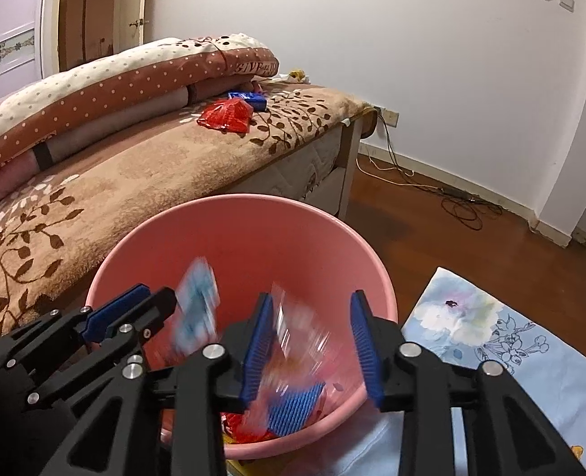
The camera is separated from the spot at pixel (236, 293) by 30.9 cm.
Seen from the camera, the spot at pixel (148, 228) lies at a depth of 22.5 cm.
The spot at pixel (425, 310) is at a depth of 20.7 cm.
